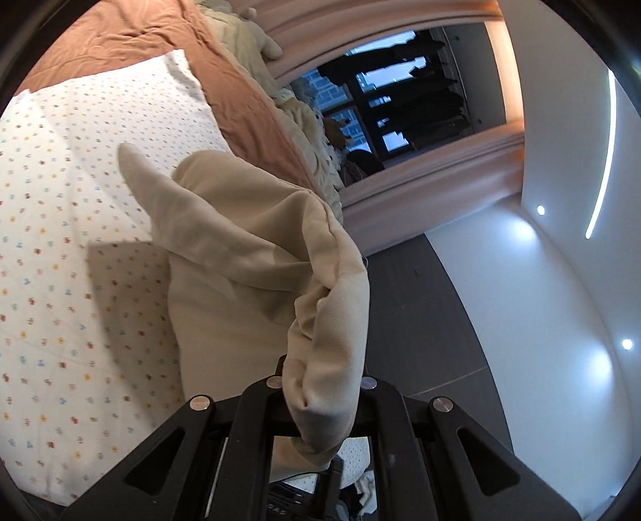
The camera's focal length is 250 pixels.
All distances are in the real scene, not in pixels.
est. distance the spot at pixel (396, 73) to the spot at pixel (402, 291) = 1.976 m.
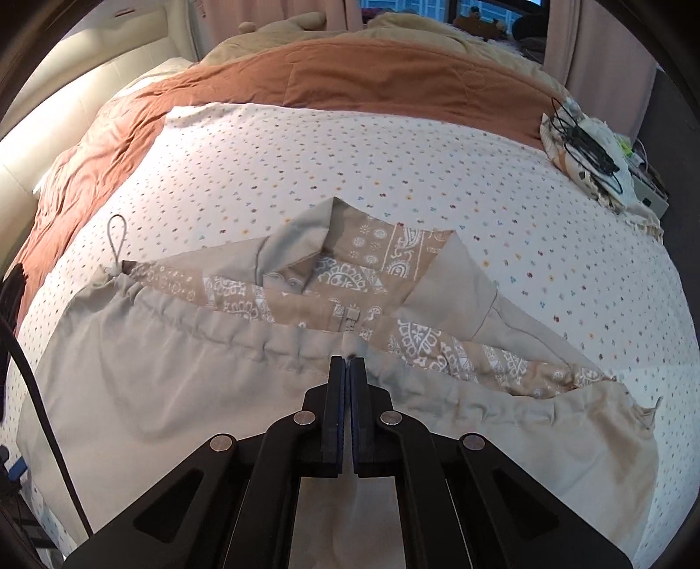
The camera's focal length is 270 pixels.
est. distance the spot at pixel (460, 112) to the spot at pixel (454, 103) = 0.025 m.
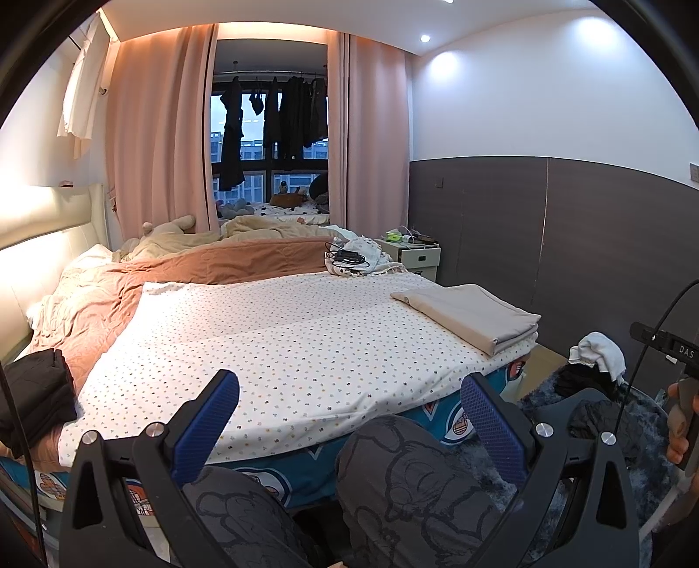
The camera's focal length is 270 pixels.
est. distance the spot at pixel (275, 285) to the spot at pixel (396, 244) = 1.136 m.
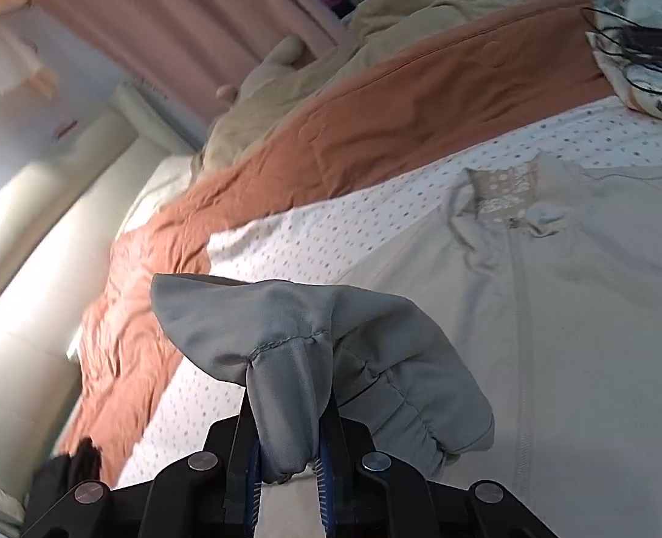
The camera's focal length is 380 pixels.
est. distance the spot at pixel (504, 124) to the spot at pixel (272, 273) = 0.508 m.
